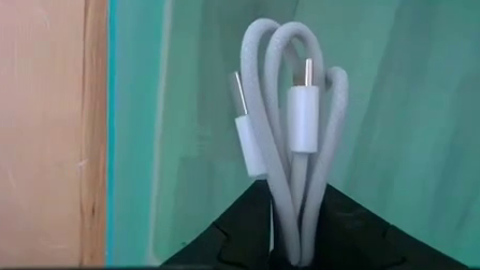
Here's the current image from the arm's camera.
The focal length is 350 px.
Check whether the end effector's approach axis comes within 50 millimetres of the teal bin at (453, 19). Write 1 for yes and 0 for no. 0
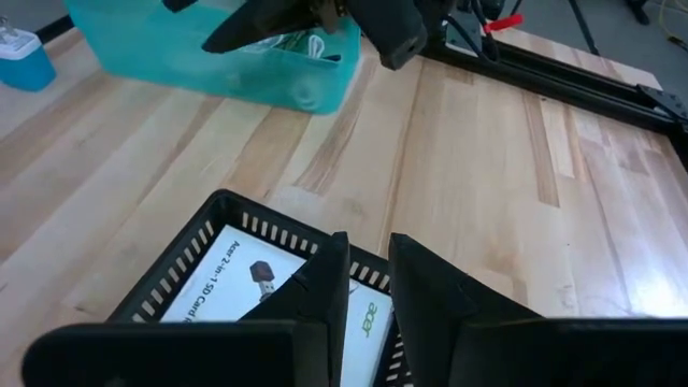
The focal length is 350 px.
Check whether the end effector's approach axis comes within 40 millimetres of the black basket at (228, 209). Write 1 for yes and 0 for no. 0
